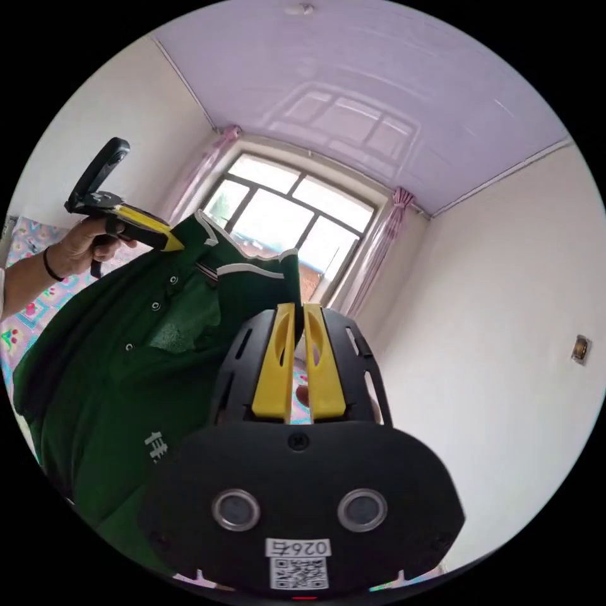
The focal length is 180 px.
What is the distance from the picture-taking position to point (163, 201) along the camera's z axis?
1.799 meters

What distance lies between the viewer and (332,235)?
7.133 feet

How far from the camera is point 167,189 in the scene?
68.99 inches

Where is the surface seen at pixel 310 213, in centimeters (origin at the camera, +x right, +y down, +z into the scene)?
(8.1, -119.2, 214.4)

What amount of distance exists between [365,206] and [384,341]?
68.78 inches

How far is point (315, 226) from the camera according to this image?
7.094 feet

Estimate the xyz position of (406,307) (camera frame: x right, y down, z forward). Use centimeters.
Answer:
(102.8, 2.2, 162.2)

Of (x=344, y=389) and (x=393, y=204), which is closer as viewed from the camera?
(x=344, y=389)

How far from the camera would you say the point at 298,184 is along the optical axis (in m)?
2.102

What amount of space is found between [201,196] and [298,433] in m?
2.854

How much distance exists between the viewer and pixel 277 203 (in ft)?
6.969

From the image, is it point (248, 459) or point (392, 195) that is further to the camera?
point (392, 195)

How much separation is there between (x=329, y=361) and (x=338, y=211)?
2.462 metres

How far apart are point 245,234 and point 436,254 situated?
2.242 m

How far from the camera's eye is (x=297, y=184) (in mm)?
2102

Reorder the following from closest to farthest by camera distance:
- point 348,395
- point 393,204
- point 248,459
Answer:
point 248,459, point 348,395, point 393,204

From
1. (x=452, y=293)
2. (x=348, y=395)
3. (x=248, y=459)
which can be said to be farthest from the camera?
(x=452, y=293)

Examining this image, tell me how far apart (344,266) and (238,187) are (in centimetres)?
185.6

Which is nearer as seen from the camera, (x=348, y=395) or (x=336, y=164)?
(x=348, y=395)

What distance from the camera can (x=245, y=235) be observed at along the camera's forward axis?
2151mm

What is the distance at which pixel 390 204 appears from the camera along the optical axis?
1.853 m

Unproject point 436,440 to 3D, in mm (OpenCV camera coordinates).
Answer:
(709, 726, 626)

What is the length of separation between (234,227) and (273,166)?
42.13 inches
